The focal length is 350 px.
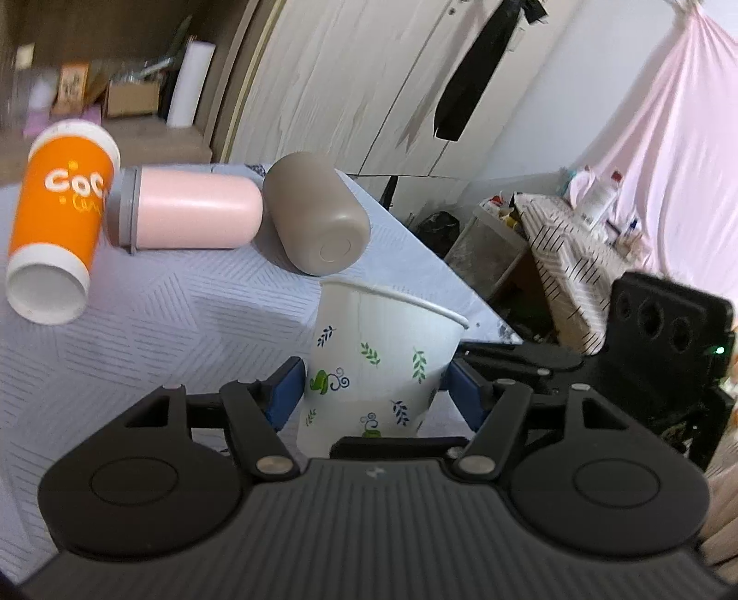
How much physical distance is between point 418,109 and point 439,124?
0.086 m

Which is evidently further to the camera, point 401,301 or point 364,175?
point 364,175

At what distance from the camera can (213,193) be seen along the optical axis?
0.753 feet

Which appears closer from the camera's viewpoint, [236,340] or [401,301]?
[401,301]

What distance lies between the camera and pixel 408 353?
0.414 feet

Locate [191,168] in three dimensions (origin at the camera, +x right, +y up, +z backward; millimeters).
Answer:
(-204, 131, -332)

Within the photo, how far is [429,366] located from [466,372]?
0.049 feet

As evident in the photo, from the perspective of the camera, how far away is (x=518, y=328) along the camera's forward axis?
1.114 m

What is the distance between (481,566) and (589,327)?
2.457 ft

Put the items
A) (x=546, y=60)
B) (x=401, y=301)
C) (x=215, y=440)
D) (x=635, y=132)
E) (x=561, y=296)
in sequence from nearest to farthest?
(x=401, y=301) → (x=215, y=440) → (x=561, y=296) → (x=635, y=132) → (x=546, y=60)

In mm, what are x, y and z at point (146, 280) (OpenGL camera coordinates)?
(-163, 3, -209)

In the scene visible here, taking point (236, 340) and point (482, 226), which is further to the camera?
point (482, 226)

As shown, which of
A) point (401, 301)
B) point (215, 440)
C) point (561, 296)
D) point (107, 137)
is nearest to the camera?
point (401, 301)

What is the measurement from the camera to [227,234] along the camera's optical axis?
24.9cm

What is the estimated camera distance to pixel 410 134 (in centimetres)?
89.9

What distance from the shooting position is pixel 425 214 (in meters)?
1.362

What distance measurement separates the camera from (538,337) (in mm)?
1070

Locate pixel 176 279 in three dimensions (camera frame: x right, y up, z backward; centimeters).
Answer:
(-14.5, 0.4, -22.4)

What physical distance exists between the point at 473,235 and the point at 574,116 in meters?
0.675

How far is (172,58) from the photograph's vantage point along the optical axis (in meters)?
0.541

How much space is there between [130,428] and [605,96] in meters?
1.508

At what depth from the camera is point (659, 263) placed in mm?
897

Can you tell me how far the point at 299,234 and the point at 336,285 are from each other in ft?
0.416
